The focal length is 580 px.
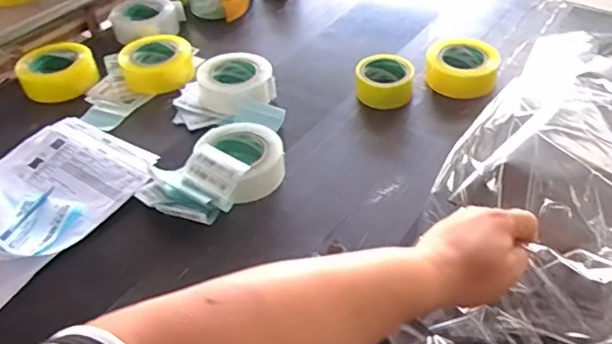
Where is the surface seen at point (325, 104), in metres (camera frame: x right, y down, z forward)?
(0.034, -0.108, 0.919)

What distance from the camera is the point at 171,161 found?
0.830m

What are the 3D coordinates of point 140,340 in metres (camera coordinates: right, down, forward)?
(-0.085, 0.089, 0.312)

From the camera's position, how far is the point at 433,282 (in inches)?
15.96

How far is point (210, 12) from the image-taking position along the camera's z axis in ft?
3.375

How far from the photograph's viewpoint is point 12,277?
658 millimetres

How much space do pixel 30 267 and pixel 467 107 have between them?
0.655 metres

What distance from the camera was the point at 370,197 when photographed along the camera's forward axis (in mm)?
778

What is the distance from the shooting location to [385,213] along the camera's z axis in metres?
0.761

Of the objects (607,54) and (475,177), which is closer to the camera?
(475,177)

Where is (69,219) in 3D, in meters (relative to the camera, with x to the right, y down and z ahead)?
(-0.277, 0.057, 0.712)

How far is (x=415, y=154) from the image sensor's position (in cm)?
83.8

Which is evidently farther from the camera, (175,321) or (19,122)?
(19,122)

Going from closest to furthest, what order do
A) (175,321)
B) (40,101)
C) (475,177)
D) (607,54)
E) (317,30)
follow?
(175,321) < (475,177) < (607,54) < (40,101) < (317,30)

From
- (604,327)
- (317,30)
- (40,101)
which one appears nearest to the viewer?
(604,327)

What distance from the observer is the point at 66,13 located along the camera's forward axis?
0.917 metres

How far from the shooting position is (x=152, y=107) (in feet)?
2.903

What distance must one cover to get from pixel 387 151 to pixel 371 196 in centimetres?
9.5

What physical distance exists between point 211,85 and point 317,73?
0.630 feet

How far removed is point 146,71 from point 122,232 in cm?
27.3

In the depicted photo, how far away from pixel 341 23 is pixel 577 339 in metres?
0.760

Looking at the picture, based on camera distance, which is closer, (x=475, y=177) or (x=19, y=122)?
(x=475, y=177)

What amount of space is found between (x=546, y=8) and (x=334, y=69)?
1.534ft
